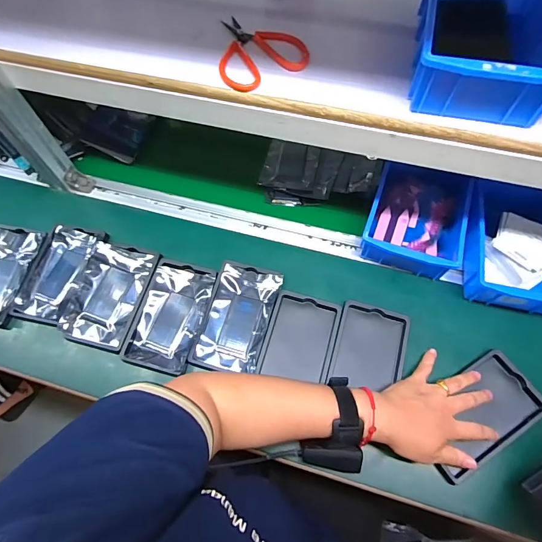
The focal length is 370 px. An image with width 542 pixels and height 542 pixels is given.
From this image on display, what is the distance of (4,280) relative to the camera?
553 mm

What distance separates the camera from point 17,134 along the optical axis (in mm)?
506

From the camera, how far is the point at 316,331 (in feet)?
1.670

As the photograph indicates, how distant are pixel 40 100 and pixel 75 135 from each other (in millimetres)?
83

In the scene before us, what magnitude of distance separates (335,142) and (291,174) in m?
0.196

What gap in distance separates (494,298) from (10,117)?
2.296 feet

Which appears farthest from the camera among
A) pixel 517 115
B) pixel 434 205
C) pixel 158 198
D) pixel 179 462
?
pixel 158 198

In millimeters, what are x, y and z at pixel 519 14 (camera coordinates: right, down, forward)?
(278, -287, 420)

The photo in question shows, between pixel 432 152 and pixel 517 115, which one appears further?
pixel 432 152

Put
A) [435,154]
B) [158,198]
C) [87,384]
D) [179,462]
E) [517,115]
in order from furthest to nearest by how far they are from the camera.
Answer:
[158,198] → [87,384] → [435,154] → [517,115] → [179,462]

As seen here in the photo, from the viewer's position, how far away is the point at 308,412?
397mm

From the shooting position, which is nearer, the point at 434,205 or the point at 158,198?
the point at 434,205

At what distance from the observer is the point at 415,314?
0.523 m

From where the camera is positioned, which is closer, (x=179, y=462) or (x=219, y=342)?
(x=179, y=462)

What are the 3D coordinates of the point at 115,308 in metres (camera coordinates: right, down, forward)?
(-0.228, 0.055, 0.531)

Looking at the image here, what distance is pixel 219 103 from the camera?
1.367 ft

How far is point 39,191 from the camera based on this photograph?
616mm

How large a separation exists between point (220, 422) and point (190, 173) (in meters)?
0.442

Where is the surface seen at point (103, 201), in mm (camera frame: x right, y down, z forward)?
(-285, -118, 619)

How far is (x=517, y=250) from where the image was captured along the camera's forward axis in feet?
1.681

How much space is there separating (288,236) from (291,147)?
0.570 ft

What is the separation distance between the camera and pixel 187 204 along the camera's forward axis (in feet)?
2.054

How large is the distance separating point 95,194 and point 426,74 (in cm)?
52.8
